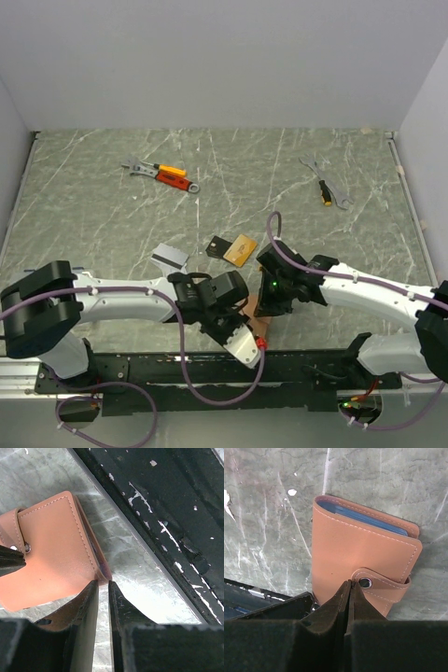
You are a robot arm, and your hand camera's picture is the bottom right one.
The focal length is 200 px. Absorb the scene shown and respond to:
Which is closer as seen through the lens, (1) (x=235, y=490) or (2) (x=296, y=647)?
(2) (x=296, y=647)

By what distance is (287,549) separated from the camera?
20.5 cm

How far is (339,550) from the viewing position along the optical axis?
0.145 meters

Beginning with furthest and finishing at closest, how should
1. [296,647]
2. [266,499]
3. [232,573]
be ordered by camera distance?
[232,573] → [266,499] → [296,647]

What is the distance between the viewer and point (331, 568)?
162 millimetres

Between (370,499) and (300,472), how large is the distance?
0.053 meters

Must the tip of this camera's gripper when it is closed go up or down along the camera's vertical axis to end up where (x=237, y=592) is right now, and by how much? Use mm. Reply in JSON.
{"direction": "down", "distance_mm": 32}

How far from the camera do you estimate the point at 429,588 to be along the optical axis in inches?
6.00

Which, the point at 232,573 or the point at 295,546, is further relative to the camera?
the point at 232,573

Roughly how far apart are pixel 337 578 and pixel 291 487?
7.8 centimetres

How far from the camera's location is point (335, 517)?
13.1 centimetres

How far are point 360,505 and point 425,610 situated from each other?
0.353ft

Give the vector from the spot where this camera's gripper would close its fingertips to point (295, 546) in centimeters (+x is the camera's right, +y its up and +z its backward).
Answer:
(-4.9, 3.1, -4.8)

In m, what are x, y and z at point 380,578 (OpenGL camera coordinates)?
(0.031, -0.013, -0.141)

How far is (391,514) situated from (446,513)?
0.111 ft

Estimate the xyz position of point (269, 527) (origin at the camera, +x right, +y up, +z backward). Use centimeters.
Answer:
(-6.1, 3.0, -19.7)

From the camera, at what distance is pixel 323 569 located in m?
0.169

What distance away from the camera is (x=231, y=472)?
0.576 ft

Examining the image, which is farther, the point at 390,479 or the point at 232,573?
the point at 232,573

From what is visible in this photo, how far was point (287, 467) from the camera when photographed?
0.147m

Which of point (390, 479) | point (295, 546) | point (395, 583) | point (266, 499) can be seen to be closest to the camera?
point (390, 479)

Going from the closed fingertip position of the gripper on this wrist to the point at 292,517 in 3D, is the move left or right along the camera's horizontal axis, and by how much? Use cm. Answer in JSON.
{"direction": "left", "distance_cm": 4.7}

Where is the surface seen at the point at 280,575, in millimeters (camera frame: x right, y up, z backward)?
(-63, -17, -241)

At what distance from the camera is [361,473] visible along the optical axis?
0.406 feet

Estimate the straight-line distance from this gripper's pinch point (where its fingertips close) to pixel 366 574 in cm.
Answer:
1.4

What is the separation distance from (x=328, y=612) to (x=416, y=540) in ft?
0.232
